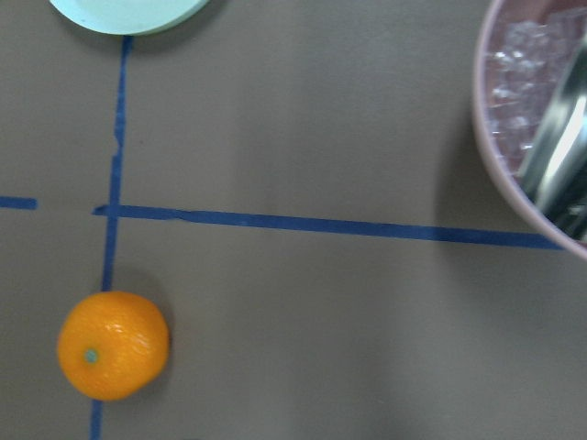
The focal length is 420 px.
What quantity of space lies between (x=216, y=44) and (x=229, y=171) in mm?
104

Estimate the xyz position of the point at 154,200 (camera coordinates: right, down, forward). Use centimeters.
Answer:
(-11.4, -1.5, 34.5)

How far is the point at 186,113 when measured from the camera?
34.3 centimetres

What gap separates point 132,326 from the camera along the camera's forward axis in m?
0.299

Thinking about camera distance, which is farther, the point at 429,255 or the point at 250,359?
the point at 250,359

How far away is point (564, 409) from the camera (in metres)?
0.289

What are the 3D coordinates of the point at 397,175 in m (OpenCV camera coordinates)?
(0.076, -0.032, 0.313)

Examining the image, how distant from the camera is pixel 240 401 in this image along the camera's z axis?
32.8cm

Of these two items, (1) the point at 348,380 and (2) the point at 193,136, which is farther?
(2) the point at 193,136

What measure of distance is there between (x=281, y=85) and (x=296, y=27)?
0.152 feet

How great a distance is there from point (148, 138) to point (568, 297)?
1.101 ft

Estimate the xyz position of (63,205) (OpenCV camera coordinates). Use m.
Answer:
(-0.196, -0.011, 0.360)

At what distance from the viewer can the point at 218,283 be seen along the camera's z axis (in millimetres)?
334

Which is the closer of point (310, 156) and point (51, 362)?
point (310, 156)

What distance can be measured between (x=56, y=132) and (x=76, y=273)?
0.401ft

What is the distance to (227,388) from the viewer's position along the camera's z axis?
330 millimetres

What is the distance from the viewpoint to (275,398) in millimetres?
323

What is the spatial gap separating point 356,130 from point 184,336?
0.210 m

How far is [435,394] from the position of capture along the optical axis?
0.304 m

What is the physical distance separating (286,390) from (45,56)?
34.8cm

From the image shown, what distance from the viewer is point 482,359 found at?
0.299m
